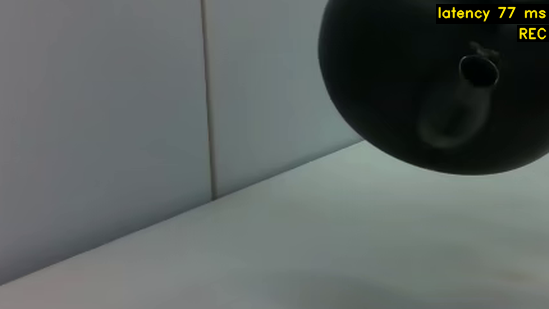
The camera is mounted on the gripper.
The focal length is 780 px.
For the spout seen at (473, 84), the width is 0.023 m.
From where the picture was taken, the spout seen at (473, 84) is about 0.294 m away.
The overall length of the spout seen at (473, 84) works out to 0.040 m.
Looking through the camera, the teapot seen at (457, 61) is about 0.294 m away.
